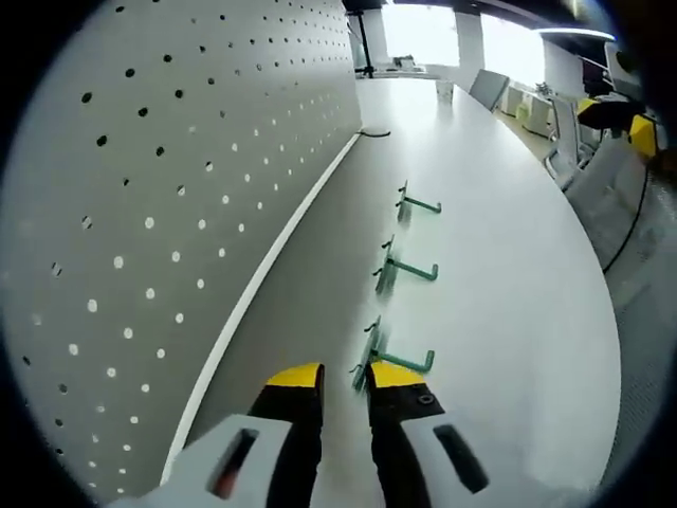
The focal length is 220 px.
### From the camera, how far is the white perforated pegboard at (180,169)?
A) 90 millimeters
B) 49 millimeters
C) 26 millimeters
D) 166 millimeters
A) 90 millimeters

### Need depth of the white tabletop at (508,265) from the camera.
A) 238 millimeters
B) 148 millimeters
B) 148 millimeters

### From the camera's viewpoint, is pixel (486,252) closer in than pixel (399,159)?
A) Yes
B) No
A) Yes

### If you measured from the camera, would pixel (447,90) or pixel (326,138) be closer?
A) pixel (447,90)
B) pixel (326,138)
B) pixel (326,138)

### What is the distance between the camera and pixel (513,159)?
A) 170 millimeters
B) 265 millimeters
B) 265 millimeters

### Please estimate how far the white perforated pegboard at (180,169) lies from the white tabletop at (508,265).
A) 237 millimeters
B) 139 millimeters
A) 237 millimeters

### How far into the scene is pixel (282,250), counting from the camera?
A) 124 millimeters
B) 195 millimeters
B) 195 millimeters

